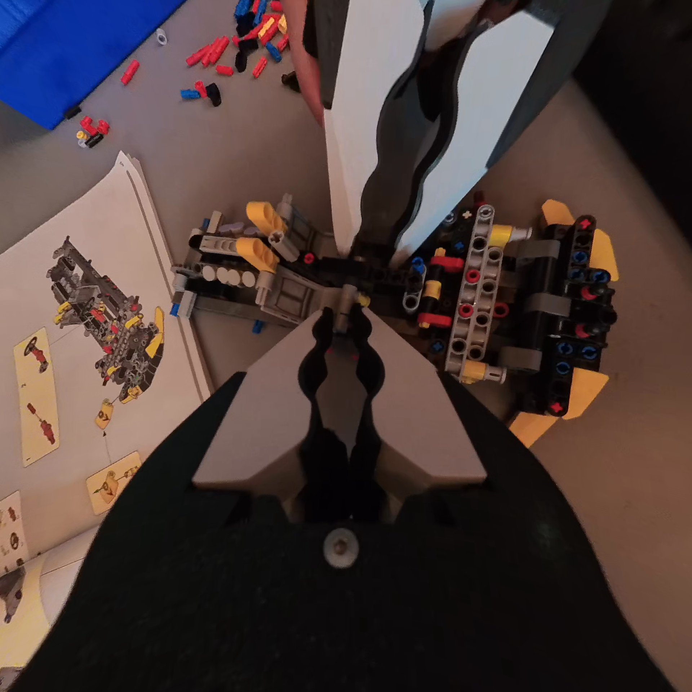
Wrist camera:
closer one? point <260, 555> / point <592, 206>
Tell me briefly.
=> The nearer one is point <260, 555>.
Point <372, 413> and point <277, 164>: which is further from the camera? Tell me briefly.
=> Probably point <277, 164>.
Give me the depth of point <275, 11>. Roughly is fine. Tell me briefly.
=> Maybe 23 cm.
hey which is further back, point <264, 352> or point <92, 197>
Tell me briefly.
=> The farther one is point <92, 197>.
